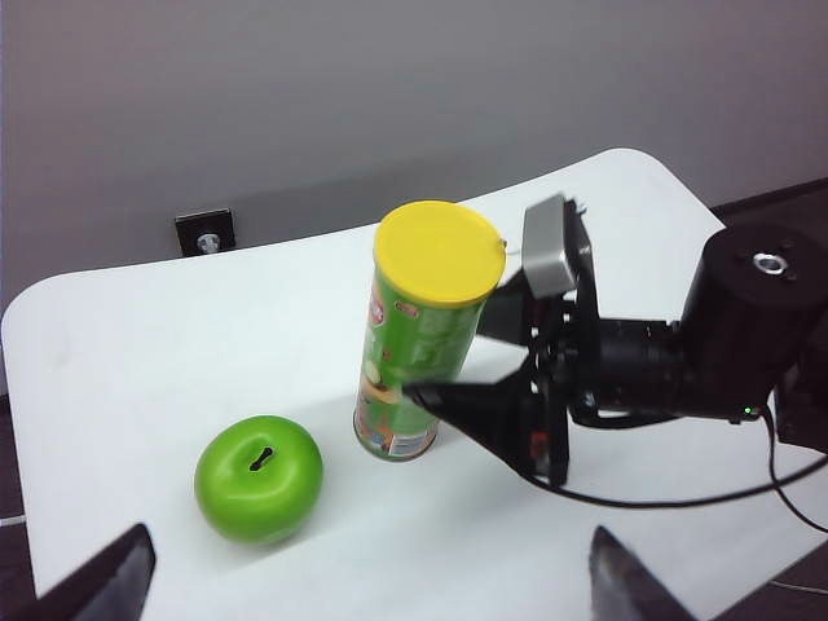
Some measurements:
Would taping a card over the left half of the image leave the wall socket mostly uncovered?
no
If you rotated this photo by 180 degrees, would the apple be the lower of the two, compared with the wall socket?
no
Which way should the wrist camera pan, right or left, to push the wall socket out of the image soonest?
right
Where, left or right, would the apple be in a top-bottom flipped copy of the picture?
left
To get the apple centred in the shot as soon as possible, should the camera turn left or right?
left
